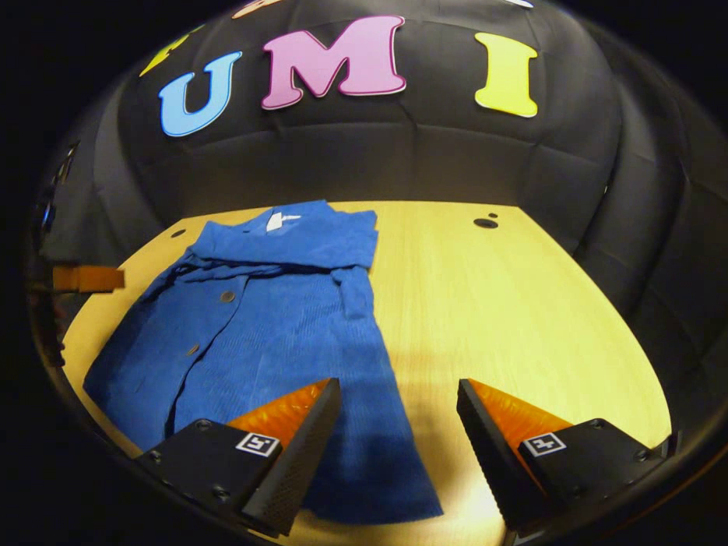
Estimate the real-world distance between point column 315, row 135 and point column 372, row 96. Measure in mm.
172 mm
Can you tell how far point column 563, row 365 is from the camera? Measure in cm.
17.7 cm
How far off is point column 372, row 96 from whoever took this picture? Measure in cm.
42.0 cm
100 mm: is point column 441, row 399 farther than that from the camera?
yes
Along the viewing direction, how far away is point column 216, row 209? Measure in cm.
69.8 cm
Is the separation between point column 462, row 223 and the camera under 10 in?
no
